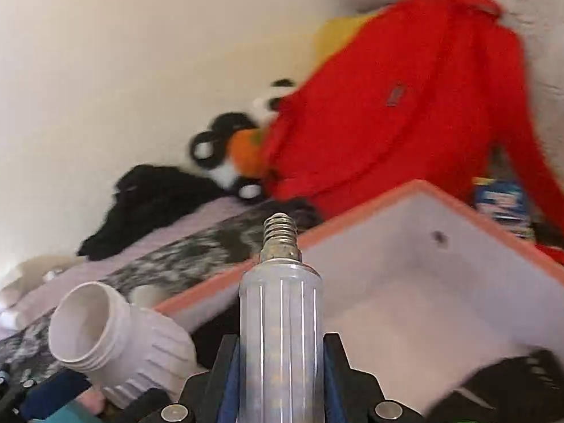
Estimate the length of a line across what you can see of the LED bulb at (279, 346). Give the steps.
Real size ≈ 2.8 cm
Edges: (240, 346), (323, 346)
Size in the image = 323 - 240 = 83 px
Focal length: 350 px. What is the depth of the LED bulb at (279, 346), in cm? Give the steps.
Depth = focal length · real size / size in the image = 350 · 2.8 / 83 = 11.8 cm
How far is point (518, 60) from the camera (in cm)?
35.9
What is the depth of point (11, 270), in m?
0.755
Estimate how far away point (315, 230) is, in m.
0.355
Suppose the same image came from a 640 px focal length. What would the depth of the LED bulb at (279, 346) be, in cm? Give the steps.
Depth = focal length · real size / size in the image = 640 · 2.8 / 83 = 21.6 cm
